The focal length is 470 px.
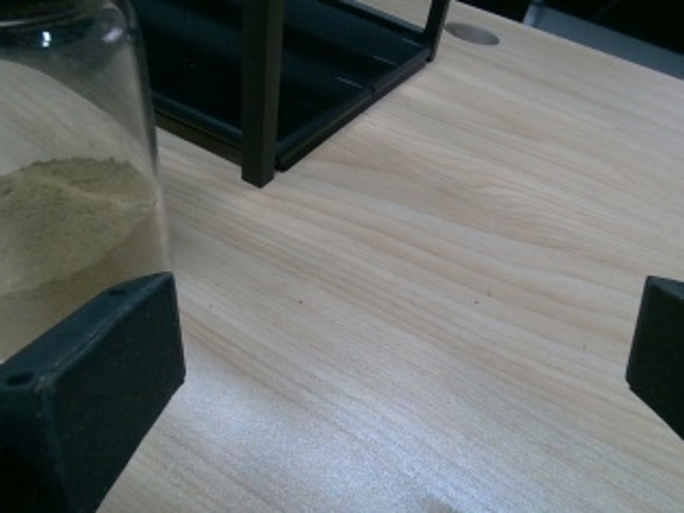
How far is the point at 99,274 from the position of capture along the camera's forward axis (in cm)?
7.5

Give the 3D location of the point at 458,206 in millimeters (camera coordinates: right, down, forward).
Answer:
(36, -16, 143)

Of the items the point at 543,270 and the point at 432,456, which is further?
the point at 543,270

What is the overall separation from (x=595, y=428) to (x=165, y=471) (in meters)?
0.084

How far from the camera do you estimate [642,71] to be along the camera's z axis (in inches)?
11.22

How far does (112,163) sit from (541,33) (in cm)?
32.2

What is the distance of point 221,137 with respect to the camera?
137 millimetres

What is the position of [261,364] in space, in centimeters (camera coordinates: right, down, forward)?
(-1.6, 2.1, 9.3)

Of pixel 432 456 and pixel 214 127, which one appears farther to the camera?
pixel 214 127

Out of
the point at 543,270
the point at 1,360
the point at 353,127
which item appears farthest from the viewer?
the point at 353,127

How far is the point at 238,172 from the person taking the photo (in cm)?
13.7

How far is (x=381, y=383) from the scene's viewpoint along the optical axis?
0.094m

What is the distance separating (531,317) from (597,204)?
70mm

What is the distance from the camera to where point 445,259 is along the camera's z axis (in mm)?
125

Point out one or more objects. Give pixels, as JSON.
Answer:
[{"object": "glass jar", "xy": [28, 182]}]

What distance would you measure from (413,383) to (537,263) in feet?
0.193

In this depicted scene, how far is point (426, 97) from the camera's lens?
0.197 meters

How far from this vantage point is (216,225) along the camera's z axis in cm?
11.9
